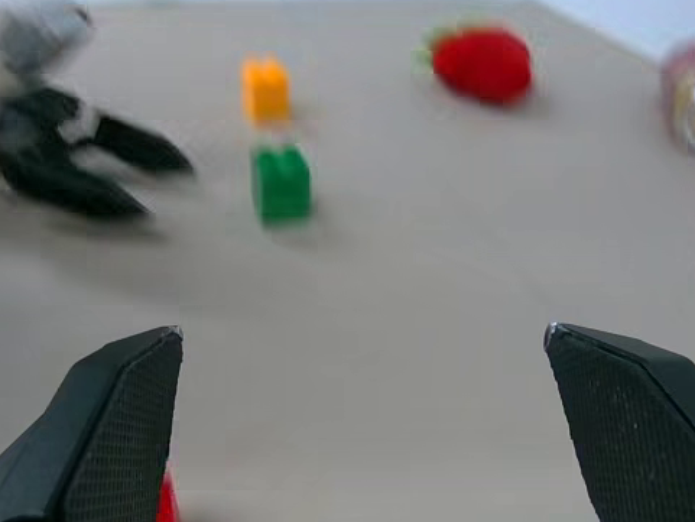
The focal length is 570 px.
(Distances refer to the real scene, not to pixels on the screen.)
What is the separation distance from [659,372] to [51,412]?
0.252 feet

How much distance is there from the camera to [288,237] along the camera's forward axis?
34.4 cm

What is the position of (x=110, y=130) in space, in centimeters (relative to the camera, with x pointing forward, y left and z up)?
(38.3, 16.2, 8.9)

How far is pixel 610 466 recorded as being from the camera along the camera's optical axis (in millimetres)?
83

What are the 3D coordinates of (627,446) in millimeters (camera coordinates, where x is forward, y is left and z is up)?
(78, -38, -25)

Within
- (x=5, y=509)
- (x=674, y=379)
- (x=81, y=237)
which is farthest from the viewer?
(x=81, y=237)

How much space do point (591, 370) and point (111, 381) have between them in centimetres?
7.0

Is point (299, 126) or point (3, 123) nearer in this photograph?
point (3, 123)

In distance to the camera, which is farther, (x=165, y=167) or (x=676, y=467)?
(x=165, y=167)

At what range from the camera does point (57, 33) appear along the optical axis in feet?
1.091

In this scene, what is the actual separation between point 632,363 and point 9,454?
0.079 meters

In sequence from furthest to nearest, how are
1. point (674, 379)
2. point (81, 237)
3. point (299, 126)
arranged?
point (299, 126)
point (81, 237)
point (674, 379)

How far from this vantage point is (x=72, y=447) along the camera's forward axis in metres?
0.060

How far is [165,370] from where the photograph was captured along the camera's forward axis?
0.292ft

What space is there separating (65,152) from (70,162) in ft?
0.065

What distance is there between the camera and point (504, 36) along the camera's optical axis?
51.5 centimetres

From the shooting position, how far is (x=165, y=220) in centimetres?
34.6

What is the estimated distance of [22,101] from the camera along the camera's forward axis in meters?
0.343

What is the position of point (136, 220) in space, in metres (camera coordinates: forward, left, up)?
(0.343, 0.129, 0.025)

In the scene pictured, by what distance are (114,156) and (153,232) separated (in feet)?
0.291

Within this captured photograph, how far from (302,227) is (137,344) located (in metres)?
0.272

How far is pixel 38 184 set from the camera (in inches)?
13.02
